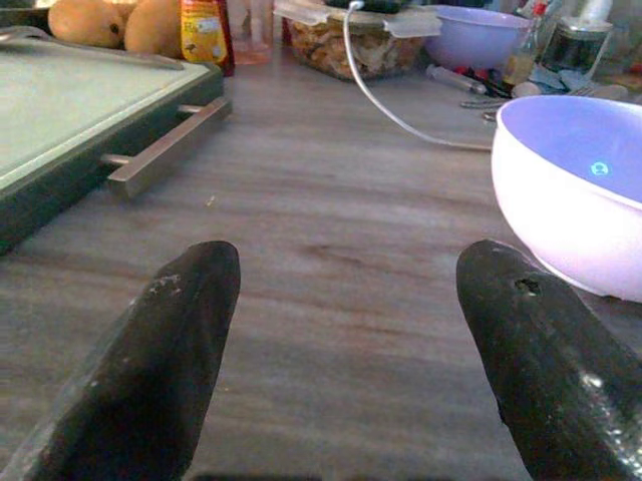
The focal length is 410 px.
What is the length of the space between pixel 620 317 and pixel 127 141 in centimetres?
27.3

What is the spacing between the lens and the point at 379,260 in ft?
0.65

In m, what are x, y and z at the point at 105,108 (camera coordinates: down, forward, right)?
(-0.086, 0.262, -0.142)

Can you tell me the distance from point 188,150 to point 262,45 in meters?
0.25

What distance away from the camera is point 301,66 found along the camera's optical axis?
45.6cm

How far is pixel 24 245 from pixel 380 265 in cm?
16.4

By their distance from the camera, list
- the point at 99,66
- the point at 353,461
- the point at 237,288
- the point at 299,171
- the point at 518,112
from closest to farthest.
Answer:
the point at 237,288, the point at 353,461, the point at 518,112, the point at 299,171, the point at 99,66

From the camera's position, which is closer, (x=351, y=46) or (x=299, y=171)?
(x=299, y=171)

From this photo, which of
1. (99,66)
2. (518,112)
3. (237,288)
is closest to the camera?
(237,288)

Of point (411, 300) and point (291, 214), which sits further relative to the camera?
point (291, 214)

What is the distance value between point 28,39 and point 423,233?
390 mm

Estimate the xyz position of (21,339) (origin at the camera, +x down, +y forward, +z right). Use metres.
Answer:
(0.035, 0.146, -0.109)

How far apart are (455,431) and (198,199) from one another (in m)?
0.17

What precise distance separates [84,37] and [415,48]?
330 mm

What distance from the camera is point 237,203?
0.739 feet

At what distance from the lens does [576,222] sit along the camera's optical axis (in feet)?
0.50

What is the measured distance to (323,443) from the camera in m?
0.13

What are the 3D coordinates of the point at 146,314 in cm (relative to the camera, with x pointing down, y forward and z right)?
(1.2, 6.5, -2.8)

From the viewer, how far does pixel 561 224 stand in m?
0.16

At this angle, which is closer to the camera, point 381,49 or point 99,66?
point 99,66

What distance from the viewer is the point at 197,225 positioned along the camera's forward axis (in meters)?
0.21

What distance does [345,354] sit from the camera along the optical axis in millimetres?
152

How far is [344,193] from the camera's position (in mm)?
243
